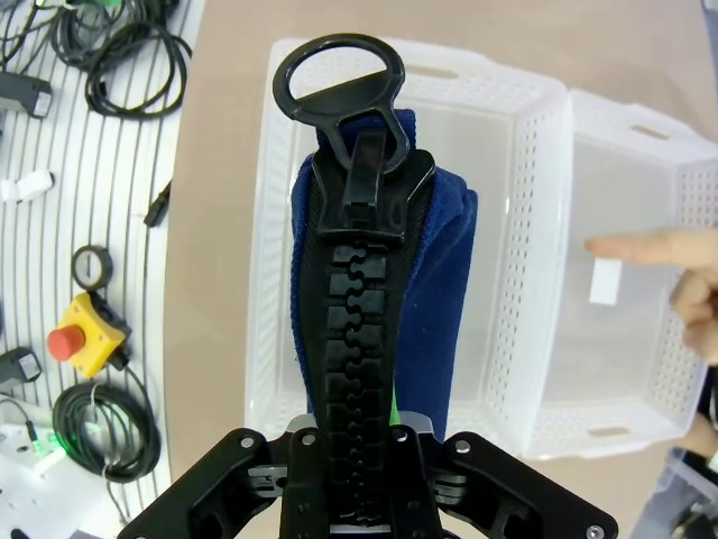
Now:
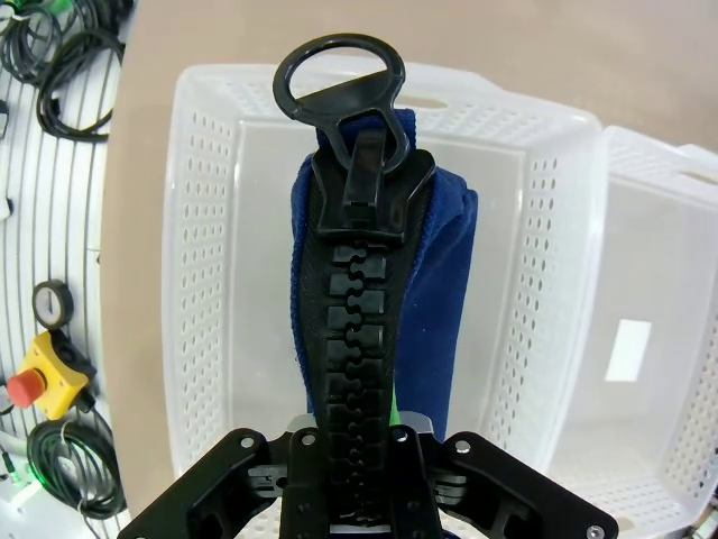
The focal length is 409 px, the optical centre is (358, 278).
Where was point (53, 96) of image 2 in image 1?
[101, 78]
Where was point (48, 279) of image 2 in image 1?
[88, 244]
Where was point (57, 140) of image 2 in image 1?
[104, 119]
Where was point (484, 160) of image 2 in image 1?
[482, 124]
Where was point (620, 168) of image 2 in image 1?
[583, 127]
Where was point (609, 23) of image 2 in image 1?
[576, 24]
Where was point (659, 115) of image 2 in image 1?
[617, 93]
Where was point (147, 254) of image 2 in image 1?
[216, 195]
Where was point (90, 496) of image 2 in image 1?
[114, 462]
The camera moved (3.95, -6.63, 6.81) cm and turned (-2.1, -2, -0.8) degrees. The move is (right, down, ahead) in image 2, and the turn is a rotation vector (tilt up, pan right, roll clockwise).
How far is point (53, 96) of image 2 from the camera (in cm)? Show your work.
In image 1: (101, 78)
Lens distortion: too large to triangulate
Depth ≈ 35.2 cm
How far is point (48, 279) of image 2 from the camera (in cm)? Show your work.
In image 1: (88, 244)
Lens distortion: too large to triangulate
Depth ≈ 39.5 cm
